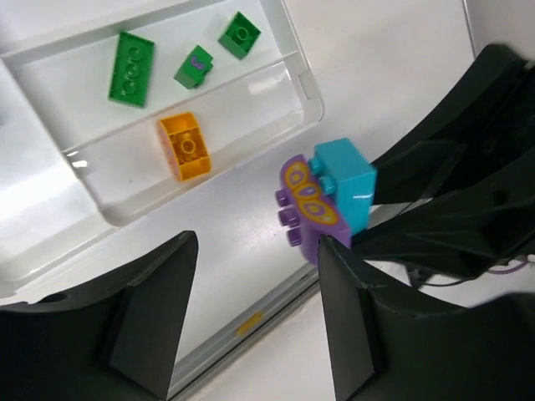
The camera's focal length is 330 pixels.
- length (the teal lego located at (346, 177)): 4.3 cm.
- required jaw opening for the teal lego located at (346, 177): 2.5 cm.
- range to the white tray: 29.2 cm.
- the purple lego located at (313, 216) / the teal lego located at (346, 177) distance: 2.5 cm.
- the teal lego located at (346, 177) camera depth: 15.9 cm.
